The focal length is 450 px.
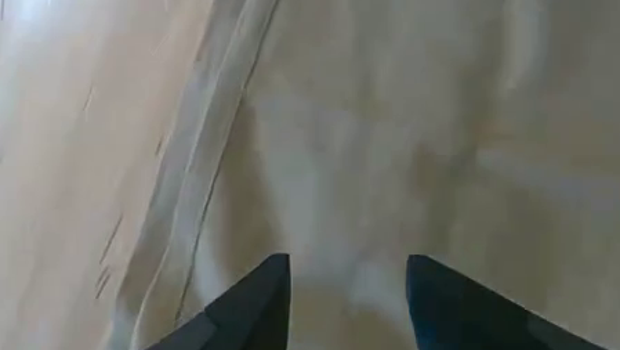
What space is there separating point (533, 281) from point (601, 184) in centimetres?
4.3

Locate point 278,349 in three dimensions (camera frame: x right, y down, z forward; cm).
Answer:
(-0.6, 3.4, 8.5)

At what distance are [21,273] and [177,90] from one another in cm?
10.9

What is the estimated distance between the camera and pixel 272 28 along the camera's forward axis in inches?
8.08

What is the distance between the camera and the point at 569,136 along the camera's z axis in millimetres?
169

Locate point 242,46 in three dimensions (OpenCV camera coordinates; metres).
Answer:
(-0.031, -0.058, 0.206)

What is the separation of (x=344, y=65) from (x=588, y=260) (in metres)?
0.122

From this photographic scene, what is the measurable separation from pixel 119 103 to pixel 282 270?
0.497ft

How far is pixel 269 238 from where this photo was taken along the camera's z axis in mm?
185

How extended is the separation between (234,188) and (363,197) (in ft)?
0.184

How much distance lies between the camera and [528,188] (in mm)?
168

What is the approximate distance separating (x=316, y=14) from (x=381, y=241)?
0.105 metres

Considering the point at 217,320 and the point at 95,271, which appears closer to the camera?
the point at 217,320

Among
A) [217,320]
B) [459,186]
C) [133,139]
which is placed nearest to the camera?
[217,320]

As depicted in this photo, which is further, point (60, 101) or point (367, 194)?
point (60, 101)

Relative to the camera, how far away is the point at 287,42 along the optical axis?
0.203 metres

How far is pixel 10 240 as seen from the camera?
20.3 centimetres

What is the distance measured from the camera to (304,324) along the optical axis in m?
0.172

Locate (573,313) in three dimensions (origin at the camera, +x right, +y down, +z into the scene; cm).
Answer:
(9.7, 5.1, 16.1)

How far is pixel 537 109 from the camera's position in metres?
0.176

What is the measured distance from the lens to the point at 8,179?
0.210 m

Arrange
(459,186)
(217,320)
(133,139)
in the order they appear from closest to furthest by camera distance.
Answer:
(217,320) < (459,186) < (133,139)

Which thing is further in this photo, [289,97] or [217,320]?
[289,97]
